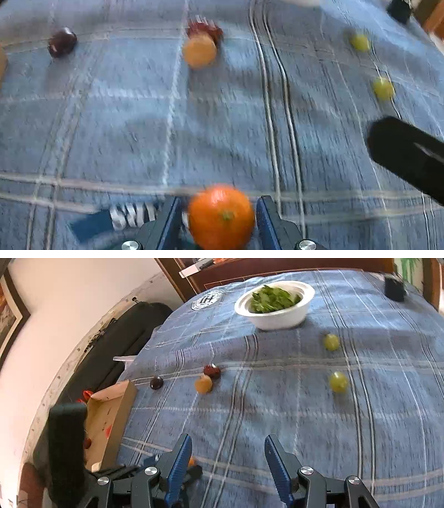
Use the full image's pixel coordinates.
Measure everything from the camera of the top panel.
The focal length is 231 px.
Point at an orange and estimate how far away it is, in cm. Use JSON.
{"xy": [221, 219], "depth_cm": 9.9}
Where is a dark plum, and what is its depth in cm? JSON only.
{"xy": [61, 42], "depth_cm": 15.6}
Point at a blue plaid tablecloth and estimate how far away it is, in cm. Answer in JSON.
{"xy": [230, 122], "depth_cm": 15.5}
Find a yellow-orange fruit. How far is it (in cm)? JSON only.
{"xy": [200, 50], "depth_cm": 16.2}
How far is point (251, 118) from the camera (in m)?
0.159
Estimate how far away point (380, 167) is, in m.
0.153
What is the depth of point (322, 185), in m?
0.141
